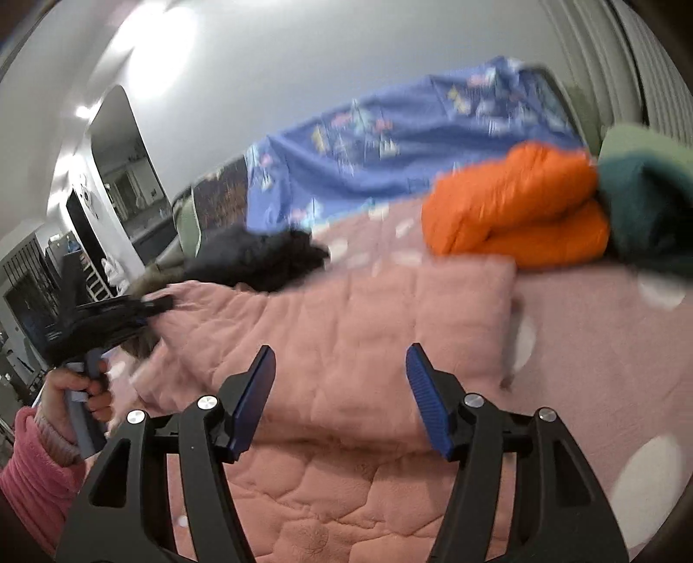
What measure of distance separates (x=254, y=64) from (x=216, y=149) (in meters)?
0.568

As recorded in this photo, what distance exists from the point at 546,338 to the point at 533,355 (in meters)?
0.020

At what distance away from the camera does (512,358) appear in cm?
16.5

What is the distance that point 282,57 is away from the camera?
0.964m

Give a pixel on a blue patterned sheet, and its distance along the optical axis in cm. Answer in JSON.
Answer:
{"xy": [390, 143], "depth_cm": 91.4}

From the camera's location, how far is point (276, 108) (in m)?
1.116

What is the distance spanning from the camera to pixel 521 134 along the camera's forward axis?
695 millimetres

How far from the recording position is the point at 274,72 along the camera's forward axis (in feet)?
3.329

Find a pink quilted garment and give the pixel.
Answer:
[381,321]

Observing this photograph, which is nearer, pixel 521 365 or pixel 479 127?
pixel 521 365

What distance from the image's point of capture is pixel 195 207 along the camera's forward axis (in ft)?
4.438

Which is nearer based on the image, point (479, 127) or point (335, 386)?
point (335, 386)

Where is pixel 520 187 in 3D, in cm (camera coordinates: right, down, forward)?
(18.3, -9.8, 21.8)

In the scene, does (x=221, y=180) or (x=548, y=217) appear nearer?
(x=548, y=217)

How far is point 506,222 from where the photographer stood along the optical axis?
23.3 cm

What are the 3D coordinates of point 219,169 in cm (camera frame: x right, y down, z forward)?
(-68.0, -61.9, 125.7)

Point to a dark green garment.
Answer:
(646, 204)

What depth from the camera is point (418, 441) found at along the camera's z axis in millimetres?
119

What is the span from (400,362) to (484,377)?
0.167 feet

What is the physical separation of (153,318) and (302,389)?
22.3cm

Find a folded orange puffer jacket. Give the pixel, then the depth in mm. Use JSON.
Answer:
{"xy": [520, 208], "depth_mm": 221}
